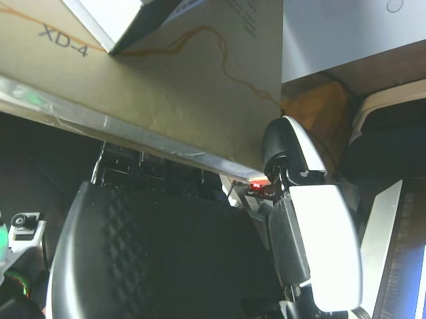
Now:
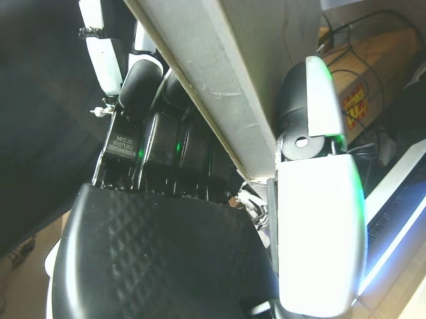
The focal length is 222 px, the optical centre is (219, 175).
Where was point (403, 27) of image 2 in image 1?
[327, 81]
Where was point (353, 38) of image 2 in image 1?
[284, 98]
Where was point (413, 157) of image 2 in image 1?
[384, 212]
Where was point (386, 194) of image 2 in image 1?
[372, 273]
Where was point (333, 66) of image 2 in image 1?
hidden
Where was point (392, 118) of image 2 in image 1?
[347, 171]
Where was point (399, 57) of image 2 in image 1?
[334, 111]
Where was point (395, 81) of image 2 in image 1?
[338, 135]
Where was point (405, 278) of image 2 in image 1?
out of view
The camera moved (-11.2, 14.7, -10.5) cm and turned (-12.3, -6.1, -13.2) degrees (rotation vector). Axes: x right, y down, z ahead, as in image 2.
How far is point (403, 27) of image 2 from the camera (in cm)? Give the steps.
Match in image 1: (327, 81)
Lens distortion: too large to triangulate
Estimated depth ≈ 74.5 cm
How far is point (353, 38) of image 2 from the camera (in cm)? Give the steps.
Match in image 1: (284, 98)
Lens distortion: too large to triangulate
Estimated depth ≈ 87.1 cm
